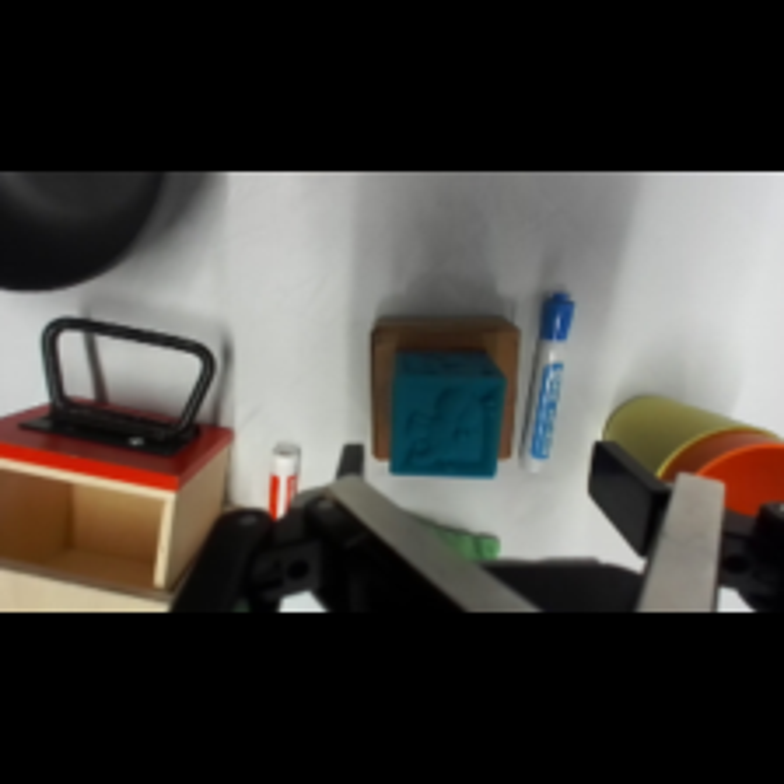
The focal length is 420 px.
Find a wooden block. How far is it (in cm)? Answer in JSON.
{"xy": [498, 337], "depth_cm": 24.7}
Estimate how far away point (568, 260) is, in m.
0.268
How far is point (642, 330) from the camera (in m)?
0.281
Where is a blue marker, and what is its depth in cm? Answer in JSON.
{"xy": [558, 313], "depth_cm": 26.4}
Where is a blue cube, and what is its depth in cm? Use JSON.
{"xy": [446, 411], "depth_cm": 20.5}
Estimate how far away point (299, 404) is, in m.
0.299
